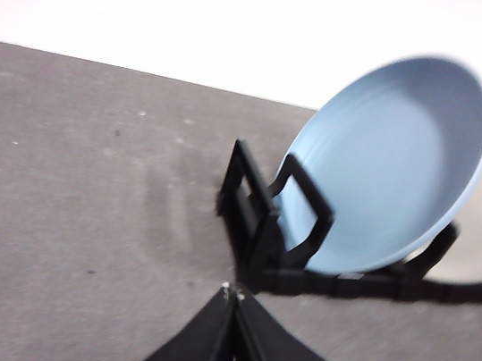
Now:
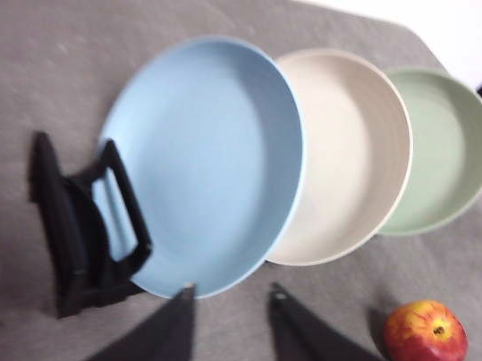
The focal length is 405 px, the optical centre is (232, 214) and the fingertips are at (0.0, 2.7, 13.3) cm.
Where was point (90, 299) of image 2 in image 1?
[268, 281]
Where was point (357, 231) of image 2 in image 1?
out of view
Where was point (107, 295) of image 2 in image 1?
[283, 282]
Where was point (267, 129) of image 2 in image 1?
[447, 132]
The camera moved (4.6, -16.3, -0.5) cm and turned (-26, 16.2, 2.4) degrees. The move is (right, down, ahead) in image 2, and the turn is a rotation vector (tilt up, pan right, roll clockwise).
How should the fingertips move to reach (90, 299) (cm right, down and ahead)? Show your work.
Same point in image 1: (268, 281)
Lens distortion: small
Corrected for the turn = (268, 281) rotated by (26, -16.2, -2.4) degrees = (149, 92)
Disparity in y = 92 - 299 = -207 px
Pixels from centre = 92 - 214 = -122 px
Depth = (focal length × move down - pixels from centre × move ahead) / disparity = (405 × (-16.3) - (-122) × (-0.5)) / (-207) = (-6601.5 - 61) / (-207) = -6662.5 / (-207) = 32.2 cm
Right of the camera = (x - centre x) × depth / focal length = (90 - 232) × 32.2 / 405 = -11.3 cm
Down from the camera = (y - centre y) × depth / focal length = (299 - 214) × 32.2 / 405 = 6.8 cm
From the fingertips = (right, down, depth) - fingertips = (-11.3, 6.8, 32.2) - (0.0, 2.7, 13.3) = (-11.3, 4.1, 18.9) cm
If I closed now, would that point be between the fingertips? no
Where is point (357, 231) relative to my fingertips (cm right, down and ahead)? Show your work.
Same point in image 1: out of view, so can't triangulate
Depth ≈ 34.6 cm
Right of the camera = (x - centre x) × depth / focal length = (357 - 232) × 34.6 / 405 = 10.7 cm
Down from the camera = (y - centre y) × depth / focal length = (231 - 214) × 34.6 / 405 = 1.5 cm
From the fingertips = (right, down, depth) - fingertips = (10.7, 1.5, 34.6) - (0.0, 2.7, 13.3) = (10.7, -1.2, 21.3) cm
If I closed now, would that point be between the fingertips? no
